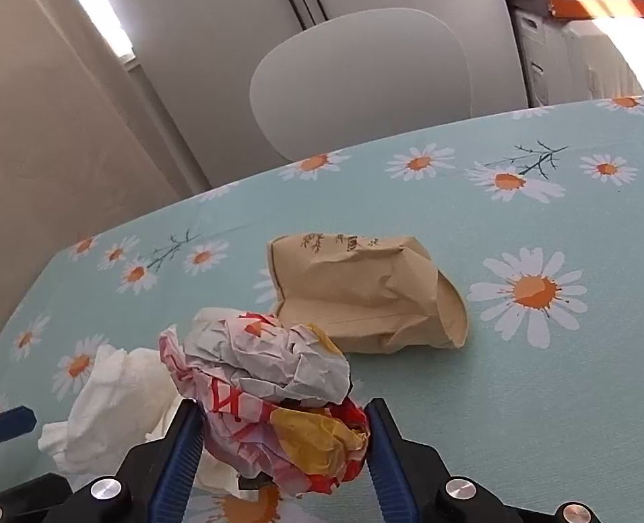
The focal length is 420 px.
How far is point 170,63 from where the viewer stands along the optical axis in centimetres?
101.3

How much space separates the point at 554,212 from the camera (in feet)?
0.712

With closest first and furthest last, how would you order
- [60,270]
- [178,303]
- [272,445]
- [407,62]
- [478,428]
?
[272,445] → [478,428] → [178,303] → [60,270] → [407,62]

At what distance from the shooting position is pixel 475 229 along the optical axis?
231 millimetres

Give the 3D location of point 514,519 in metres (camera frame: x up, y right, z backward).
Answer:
(-0.051, 0.041, -0.066)

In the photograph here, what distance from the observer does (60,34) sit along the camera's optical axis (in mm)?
569

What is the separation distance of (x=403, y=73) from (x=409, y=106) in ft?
0.198

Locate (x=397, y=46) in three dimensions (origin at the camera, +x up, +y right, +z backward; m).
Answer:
(0.372, 0.137, -0.642)

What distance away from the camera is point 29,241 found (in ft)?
1.500

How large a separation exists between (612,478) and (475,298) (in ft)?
0.355

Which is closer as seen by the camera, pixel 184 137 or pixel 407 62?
pixel 407 62

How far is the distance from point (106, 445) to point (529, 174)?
287mm

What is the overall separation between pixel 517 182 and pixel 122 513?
271mm

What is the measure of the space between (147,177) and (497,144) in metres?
0.649

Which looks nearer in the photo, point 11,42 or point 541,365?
point 541,365

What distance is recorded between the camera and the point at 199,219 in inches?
14.58

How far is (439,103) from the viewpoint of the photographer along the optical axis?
67.4cm

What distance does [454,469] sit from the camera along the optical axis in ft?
0.441

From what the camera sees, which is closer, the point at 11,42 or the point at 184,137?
the point at 11,42

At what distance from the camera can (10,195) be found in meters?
0.435

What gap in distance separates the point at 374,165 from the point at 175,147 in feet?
3.301

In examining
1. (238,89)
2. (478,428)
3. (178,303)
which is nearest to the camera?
(478,428)

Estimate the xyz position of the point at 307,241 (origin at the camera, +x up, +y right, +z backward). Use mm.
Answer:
(9, -7, -188)
